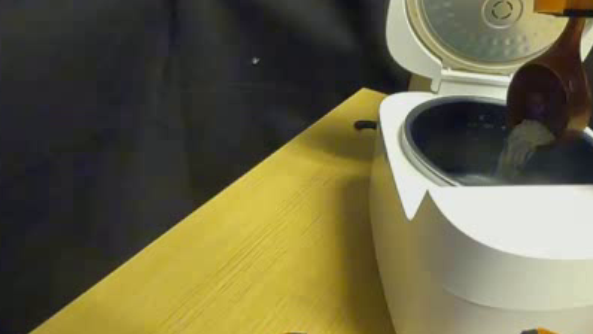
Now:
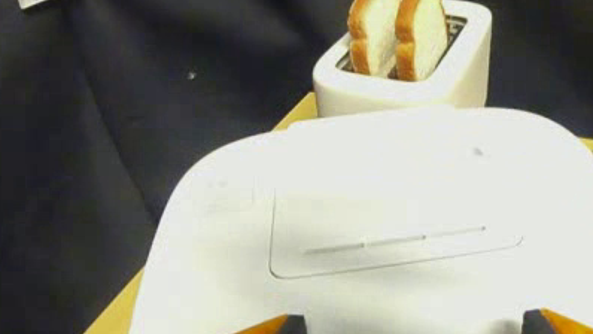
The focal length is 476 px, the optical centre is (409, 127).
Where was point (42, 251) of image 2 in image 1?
[73, 180]
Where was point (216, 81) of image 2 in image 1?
[273, 72]
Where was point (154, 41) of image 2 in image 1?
[236, 22]
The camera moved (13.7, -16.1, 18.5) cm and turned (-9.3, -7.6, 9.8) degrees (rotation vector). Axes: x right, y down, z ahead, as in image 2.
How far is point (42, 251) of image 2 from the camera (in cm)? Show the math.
Match in image 1: (73, 180)
Lens distortion: too large to triangulate
Depth by eye ~ 62.0 cm
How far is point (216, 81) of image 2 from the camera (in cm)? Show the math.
Match in image 1: (273, 72)
Lens distortion: too large to triangulate
Depth by eye ~ 70.6 cm
